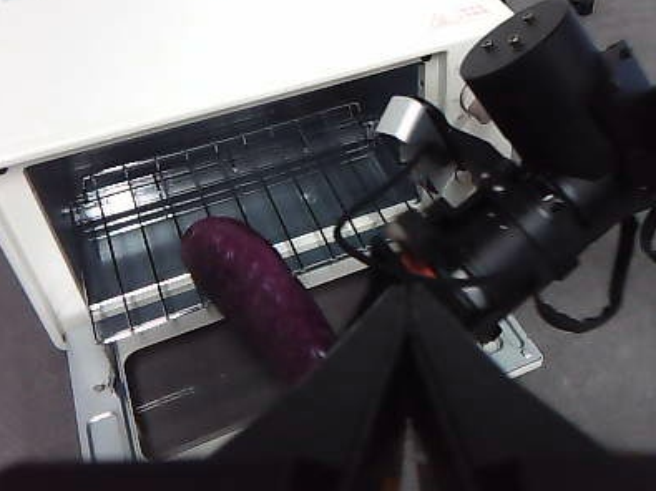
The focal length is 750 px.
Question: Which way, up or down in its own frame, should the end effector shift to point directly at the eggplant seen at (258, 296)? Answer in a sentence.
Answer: Shift down.

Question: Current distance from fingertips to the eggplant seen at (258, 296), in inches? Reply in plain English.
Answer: Distance from the fingertips to the eggplant seen at (258, 296): 14.1 inches.

